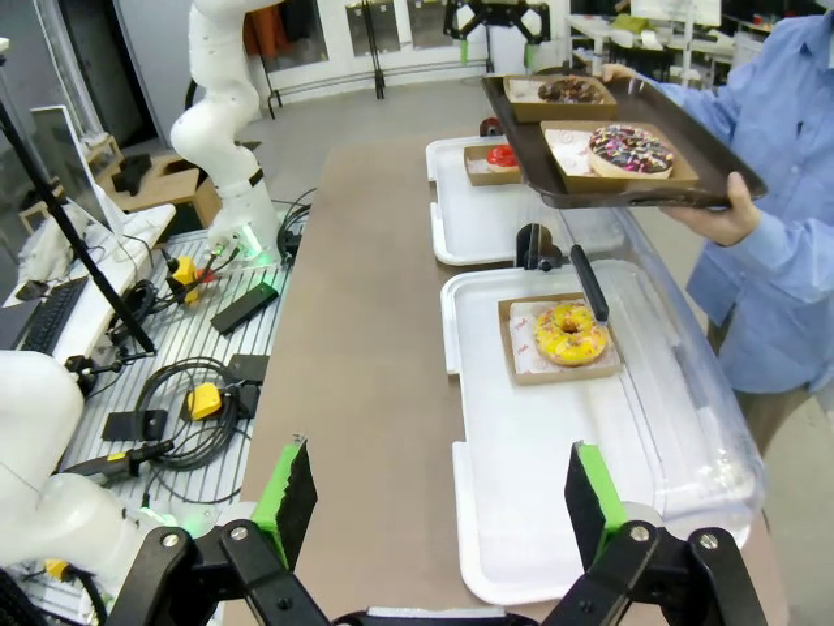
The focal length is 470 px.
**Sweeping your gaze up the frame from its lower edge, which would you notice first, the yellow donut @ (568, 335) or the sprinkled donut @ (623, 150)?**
the yellow donut

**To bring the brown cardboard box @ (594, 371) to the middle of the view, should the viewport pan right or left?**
right

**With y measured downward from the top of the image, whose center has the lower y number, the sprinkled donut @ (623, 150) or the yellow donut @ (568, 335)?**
the sprinkled donut

